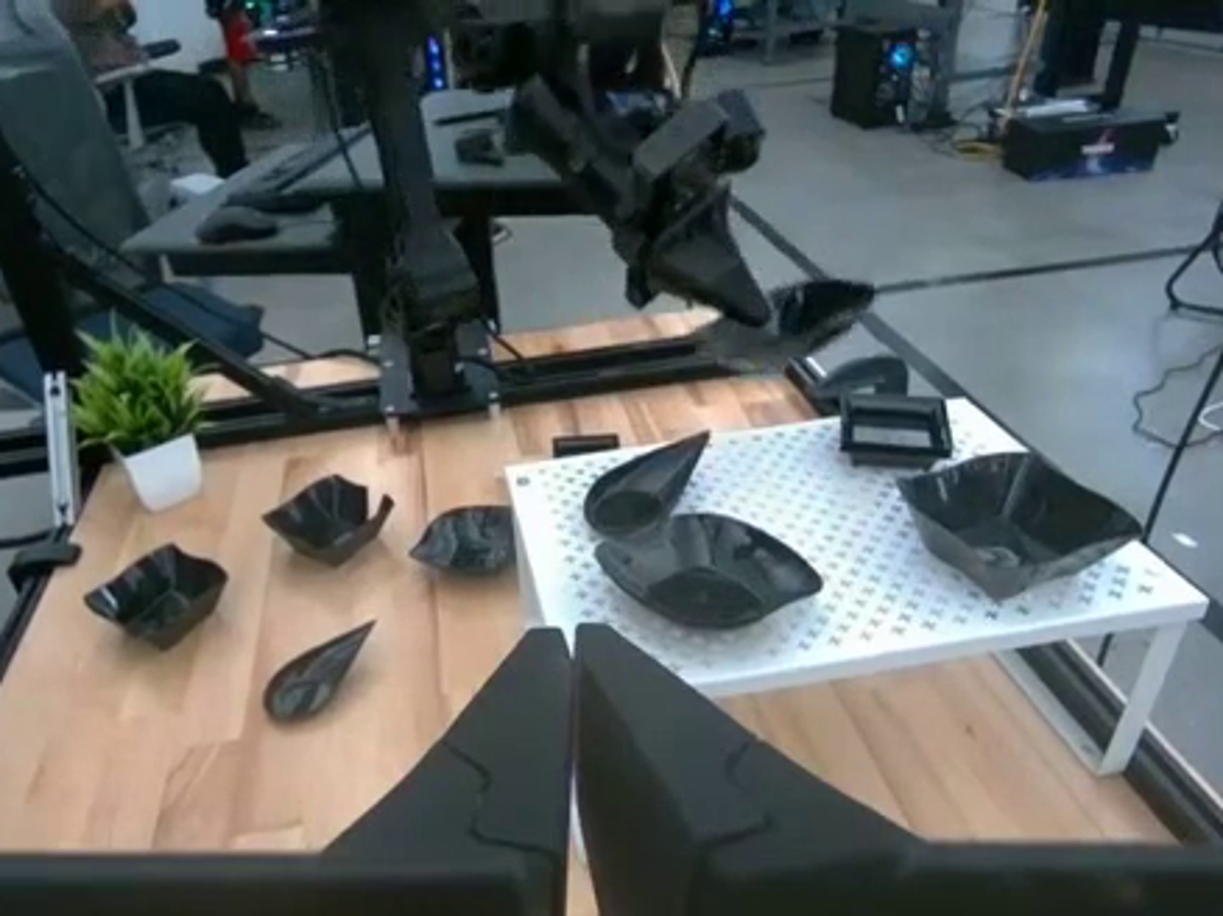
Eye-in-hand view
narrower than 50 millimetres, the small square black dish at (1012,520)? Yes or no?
No

